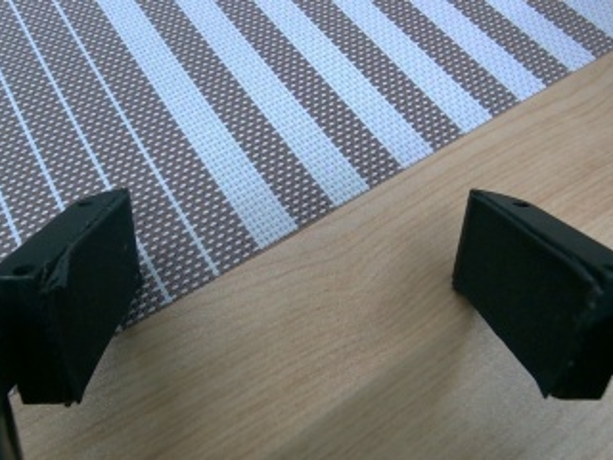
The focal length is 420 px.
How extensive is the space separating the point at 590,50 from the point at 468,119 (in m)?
0.064

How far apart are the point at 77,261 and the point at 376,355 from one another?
0.257 ft

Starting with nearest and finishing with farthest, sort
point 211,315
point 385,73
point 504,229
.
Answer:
point 504,229
point 211,315
point 385,73

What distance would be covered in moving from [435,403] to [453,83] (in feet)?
0.366

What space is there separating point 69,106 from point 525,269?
5.90 inches

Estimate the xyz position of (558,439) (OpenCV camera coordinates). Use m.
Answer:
(0.059, 0.049, 0.102)

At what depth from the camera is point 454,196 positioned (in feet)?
0.446

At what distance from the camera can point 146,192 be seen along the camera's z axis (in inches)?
5.11

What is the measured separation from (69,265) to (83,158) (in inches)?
3.15

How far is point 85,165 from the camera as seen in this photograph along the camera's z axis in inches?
5.21

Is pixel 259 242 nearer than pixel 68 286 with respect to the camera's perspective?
No

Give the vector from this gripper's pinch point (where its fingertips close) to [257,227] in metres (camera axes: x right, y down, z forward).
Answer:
(-0.011, 0.004, 0.020)

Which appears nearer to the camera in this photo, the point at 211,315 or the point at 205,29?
the point at 211,315

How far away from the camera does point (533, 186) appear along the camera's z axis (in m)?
0.140

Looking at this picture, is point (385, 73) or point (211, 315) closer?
point (211, 315)

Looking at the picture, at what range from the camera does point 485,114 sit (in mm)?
152

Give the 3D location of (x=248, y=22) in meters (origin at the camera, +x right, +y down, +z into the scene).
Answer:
(-0.024, -0.084, 0.166)

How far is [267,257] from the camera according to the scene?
123mm

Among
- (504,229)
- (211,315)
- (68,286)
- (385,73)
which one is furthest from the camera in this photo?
(385,73)

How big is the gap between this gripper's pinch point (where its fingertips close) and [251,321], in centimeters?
3.2

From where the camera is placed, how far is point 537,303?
8.3 cm

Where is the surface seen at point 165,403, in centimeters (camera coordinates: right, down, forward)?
(-3.6, 4.5, 10.4)

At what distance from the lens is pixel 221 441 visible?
101 millimetres

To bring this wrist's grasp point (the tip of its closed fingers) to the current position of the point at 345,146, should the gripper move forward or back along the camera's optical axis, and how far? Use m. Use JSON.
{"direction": "forward", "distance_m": 0.034}

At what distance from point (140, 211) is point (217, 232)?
26mm

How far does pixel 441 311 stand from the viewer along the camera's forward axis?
12.0 cm

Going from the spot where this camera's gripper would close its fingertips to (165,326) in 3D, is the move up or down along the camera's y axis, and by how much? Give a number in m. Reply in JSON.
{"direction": "down", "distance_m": 0.031}
